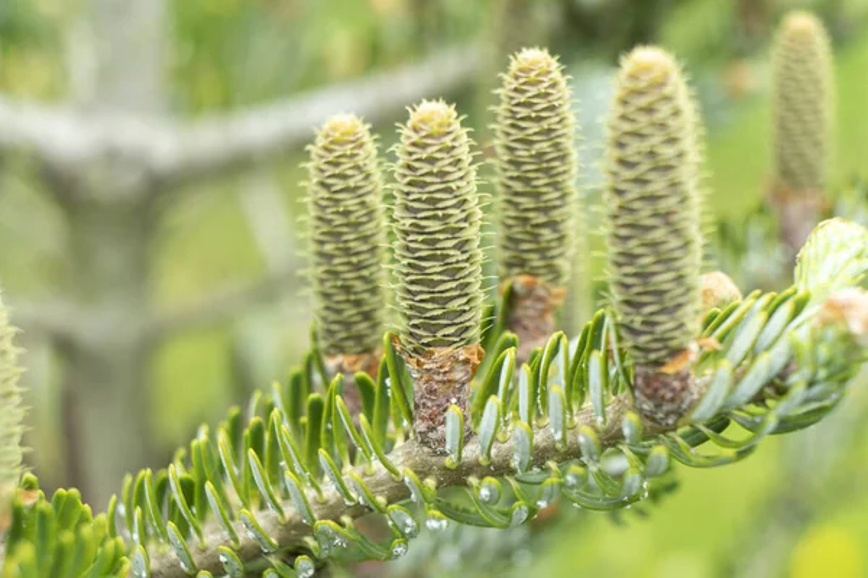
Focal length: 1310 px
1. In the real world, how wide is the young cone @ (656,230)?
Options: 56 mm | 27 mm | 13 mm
13 mm
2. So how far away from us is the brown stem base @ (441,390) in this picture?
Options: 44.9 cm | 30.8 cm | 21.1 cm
21.1 cm
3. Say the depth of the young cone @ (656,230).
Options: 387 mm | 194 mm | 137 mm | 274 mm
194 mm
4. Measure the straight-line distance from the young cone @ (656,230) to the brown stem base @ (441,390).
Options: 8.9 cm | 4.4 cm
4.4 cm
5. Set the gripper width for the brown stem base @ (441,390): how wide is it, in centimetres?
0.9 cm
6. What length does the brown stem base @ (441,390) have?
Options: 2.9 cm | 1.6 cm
1.6 cm
